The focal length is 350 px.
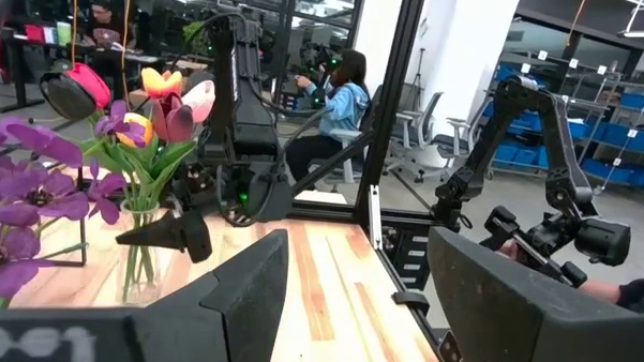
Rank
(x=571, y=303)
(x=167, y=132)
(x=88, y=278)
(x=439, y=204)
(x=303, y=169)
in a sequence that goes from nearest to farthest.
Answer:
(x=571, y=303)
(x=167, y=132)
(x=88, y=278)
(x=439, y=204)
(x=303, y=169)

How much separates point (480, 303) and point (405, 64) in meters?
0.72

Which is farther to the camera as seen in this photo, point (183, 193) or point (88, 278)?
point (88, 278)

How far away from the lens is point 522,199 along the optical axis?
413.2 cm

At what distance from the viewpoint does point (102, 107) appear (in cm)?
35.6

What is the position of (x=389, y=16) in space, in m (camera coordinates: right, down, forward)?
(0.806, -1.958, 4.107)

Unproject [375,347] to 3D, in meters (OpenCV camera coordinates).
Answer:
(0.077, 0.238, 0.490)

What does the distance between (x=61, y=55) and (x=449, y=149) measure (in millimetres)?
4304

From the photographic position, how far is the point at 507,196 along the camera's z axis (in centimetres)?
415.5

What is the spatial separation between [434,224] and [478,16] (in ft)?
12.37

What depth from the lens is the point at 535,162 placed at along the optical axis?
195.85 inches

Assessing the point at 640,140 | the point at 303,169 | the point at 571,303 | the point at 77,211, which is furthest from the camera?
the point at 640,140

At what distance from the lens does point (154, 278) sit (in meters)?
0.52

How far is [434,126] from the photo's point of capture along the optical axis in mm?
4126

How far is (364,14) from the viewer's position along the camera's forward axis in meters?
4.16

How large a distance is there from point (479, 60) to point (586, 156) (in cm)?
270.3

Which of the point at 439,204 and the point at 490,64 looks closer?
the point at 439,204

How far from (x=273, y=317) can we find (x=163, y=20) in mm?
4605

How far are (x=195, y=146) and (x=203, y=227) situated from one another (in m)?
0.10

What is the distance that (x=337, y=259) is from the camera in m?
0.69

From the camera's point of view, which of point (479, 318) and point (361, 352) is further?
point (361, 352)

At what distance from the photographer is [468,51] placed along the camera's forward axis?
3889 mm

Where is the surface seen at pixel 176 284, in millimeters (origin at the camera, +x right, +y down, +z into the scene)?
(-224, 160, 537)
